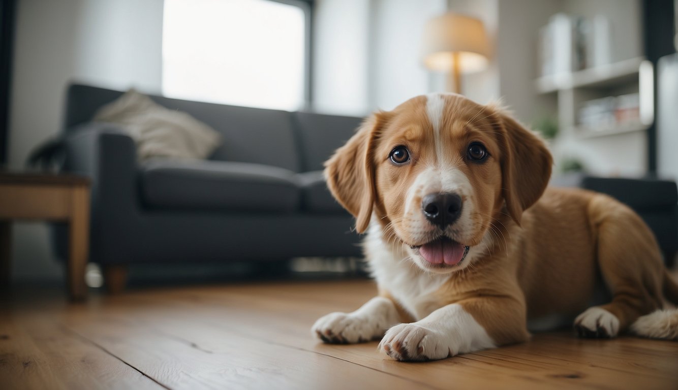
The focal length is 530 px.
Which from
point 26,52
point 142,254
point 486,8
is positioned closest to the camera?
point 142,254

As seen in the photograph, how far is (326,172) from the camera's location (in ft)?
5.51

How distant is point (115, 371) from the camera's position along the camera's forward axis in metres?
1.07

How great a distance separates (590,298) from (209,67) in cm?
511

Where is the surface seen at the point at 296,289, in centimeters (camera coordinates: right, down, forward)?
(-24, 53, 298)

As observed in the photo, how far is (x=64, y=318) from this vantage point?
1900 mm

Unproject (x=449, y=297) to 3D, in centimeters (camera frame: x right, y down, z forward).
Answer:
(28, 26, 137)

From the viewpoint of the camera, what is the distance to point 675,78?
5000 mm

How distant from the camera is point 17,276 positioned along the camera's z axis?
4.23 metres

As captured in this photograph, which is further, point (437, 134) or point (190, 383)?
point (437, 134)

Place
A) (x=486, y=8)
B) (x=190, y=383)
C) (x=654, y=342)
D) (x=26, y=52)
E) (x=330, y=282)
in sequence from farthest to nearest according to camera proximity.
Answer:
(x=486, y=8) > (x=26, y=52) > (x=330, y=282) > (x=654, y=342) > (x=190, y=383)

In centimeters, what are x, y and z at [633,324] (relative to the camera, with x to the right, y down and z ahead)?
(81, 36, 146)

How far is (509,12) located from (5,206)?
5.16m

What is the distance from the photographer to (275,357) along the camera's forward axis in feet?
3.93

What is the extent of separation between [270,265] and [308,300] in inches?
86.6

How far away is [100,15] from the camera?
489 cm

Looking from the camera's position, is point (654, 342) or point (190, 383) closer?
point (190, 383)

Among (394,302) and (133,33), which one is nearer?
(394,302)

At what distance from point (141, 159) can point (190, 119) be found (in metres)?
0.69

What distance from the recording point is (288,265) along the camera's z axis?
482cm

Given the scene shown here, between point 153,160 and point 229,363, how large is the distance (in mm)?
2439

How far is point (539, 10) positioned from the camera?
6.01 meters

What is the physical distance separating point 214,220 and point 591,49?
435 cm
